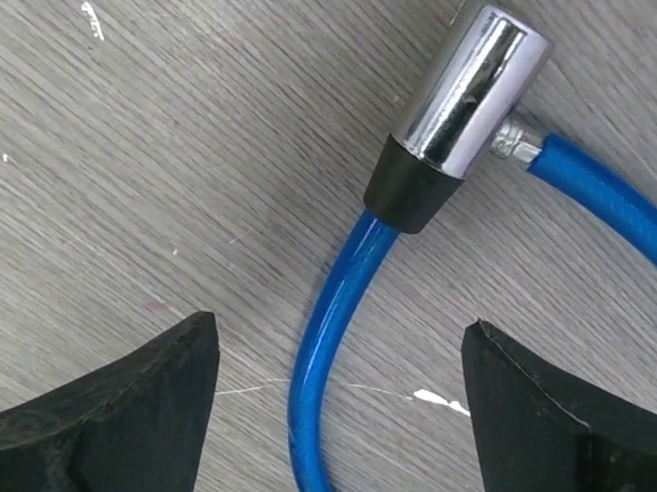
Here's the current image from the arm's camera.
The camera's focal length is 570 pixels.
Out of the point at column 246, row 338 and the point at column 558, row 11, which is closer in? Reply in plain English. Answer: The point at column 558, row 11 is nearer the lens.
Out of the point at column 32, row 201 and the point at column 92, row 395, which is closer in? Reply in plain English. Answer: The point at column 92, row 395 is nearer the lens.
If you measured straight from the point at column 187, row 286 to the point at column 32, row 201 with a ruler, what would you get? Reply in plain English. Answer: The distance is about 54 mm.
Tell me the distance from the camera to the point at column 187, row 286. Reply in plain English. Answer: It's about 192 mm away.
does the point at column 535, row 232 exceed 300 mm in distance from the camera
(Y/N) Answer: N
In three-dimensional space, how far apart are the point at column 120, row 197 and the point at column 246, row 338? Reply in plain English. Answer: I get 63 mm.
Give me the range from the camera to the point at column 120, row 197. Reply in plain English. Answer: About 179 mm from the camera.
